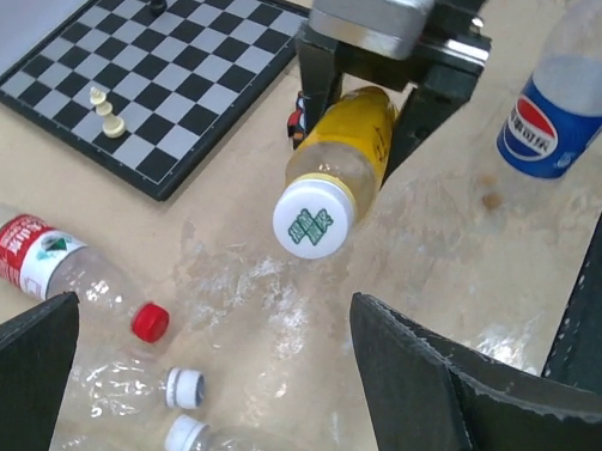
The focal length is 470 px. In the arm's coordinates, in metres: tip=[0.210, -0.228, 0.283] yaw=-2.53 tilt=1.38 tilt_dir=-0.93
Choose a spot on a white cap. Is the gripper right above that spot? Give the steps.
White cap: pixel (315, 214)
Going straight down, the gripper lands at: (285, 424)
Gap right in the image ≈ 0.035 m
Gap up in the image ≈ 0.040 m
Image right, in the arm's axes = (cos(yaw), sin(yaw)) = (cos(-2.53), sin(-2.53)) = (-0.819, -0.574)
Image up, in the arm's axes = (-sin(yaw), cos(yaw)) = (0.574, -0.819)
Move = gap right * image right + gap up * image up = 0.035 * (-0.819, -0.574) + 0.040 * (0.574, -0.819) = (-0.006, -0.053) m
New position = tip + move = (0.210, -0.228) + (-0.006, -0.053) = (0.204, -0.281) m
Length of the move = sqrt((-0.006)^2 + (-0.053)^2) = 0.053 m
Lined up (within 0.02 m)? 0.053 >= 0.02, so no
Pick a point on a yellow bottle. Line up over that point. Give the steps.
Yellow bottle: pixel (335, 170)
Going straight down, the gripper lands at: (285, 424)
Gap right in the image ≈ 0.046 m
Gap up in the image ≈ 0.065 m
Image right, in the arm's axes = (cos(yaw), sin(yaw)) = (cos(-2.53), sin(-2.53)) = (-0.819, -0.574)
Image up, in the arm's axes = (-sin(yaw), cos(yaw)) = (0.574, -0.819)
Move = gap right * image right + gap up * image up = 0.046 * (-0.819, -0.574) + 0.065 * (0.574, -0.819) = (0.000, -0.080) m
New position = tip + move = (0.210, -0.228) + (0.000, -0.080) = (0.210, -0.308) m
Length of the move = sqrt(0.000^2 + (-0.080)^2) = 0.080 m
Lined up before moving (within 0.02 m)? 0.080 >= 0.02, so no
